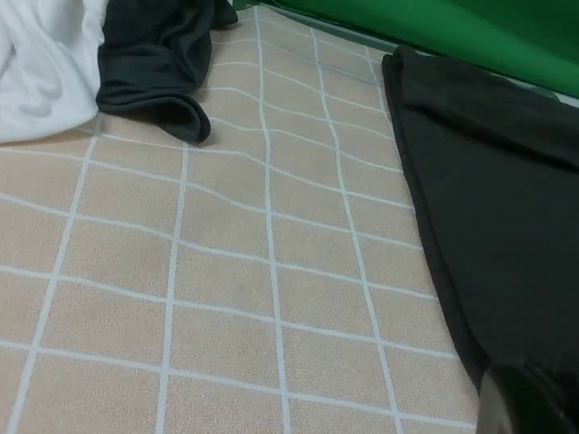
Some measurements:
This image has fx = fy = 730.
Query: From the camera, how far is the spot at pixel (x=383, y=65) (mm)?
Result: 585 mm
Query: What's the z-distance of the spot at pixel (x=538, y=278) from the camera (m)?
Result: 0.41 m
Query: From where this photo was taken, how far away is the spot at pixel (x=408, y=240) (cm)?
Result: 40 cm
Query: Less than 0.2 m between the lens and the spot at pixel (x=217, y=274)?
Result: No
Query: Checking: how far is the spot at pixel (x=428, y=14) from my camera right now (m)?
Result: 0.63 m
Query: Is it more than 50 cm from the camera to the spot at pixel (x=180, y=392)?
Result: No
